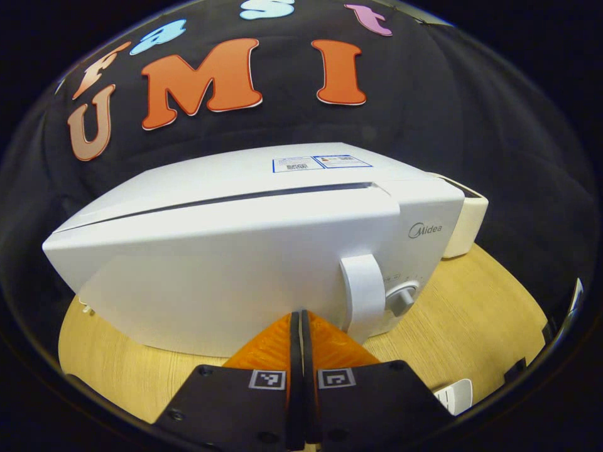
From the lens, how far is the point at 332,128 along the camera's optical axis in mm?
514

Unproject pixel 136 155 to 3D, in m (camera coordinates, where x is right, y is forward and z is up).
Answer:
(-0.510, 0.431, 0.257)

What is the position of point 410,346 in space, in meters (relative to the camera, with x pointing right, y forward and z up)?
(0.167, 0.215, -0.203)

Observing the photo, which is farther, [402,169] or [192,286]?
[402,169]

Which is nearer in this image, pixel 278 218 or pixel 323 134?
pixel 278 218

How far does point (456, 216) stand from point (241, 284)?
0.553ft

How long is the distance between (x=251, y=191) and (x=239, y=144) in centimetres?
47.0

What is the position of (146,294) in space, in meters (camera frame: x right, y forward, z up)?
(-0.125, 0.118, -0.063)

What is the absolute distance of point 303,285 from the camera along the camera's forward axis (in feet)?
0.415

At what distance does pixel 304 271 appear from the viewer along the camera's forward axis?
0.392 feet

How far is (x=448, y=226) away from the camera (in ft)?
0.421

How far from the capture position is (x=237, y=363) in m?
0.077

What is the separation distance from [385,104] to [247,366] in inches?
28.59

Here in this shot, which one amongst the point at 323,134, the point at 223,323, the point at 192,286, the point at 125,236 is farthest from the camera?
the point at 323,134

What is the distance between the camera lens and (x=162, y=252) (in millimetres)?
98

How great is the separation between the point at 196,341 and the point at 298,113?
23.47 inches

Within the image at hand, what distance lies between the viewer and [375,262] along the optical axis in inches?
4.61

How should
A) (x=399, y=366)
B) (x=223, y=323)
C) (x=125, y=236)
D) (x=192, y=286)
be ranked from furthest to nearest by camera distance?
(x=223, y=323)
(x=192, y=286)
(x=125, y=236)
(x=399, y=366)

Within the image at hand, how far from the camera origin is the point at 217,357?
0.205 meters

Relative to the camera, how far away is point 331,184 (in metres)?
0.127

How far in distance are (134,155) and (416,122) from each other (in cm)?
94.0

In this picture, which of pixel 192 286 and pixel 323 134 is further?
pixel 323 134

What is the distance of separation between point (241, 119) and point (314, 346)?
573 mm
